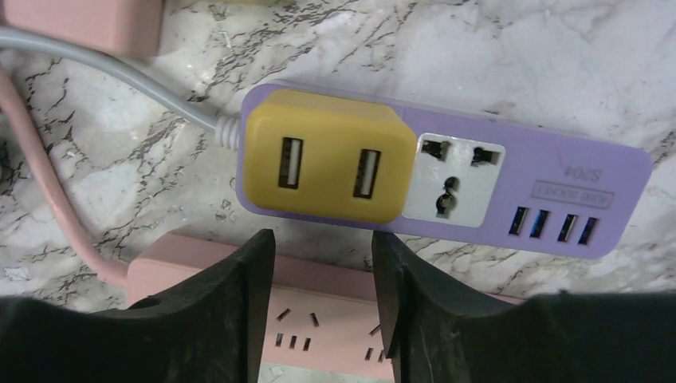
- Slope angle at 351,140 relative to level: 2°
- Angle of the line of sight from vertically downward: 19°
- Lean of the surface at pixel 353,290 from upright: 7°
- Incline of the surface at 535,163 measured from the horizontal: 2°
